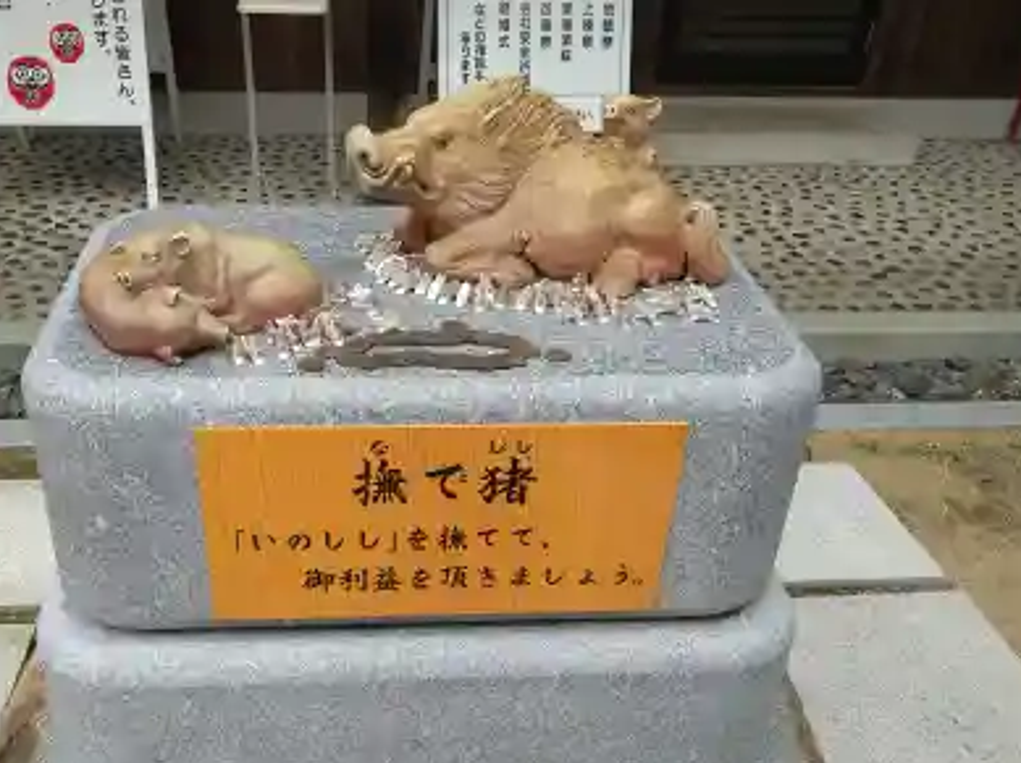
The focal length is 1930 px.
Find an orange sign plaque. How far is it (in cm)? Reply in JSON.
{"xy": [437, 517], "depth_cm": 178.4}
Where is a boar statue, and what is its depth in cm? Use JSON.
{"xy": [534, 195], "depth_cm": 189.8}
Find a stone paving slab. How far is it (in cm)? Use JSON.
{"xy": [849, 538], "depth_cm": 287.8}
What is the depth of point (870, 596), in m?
2.720
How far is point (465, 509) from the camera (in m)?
1.779
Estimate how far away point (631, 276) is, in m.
1.892
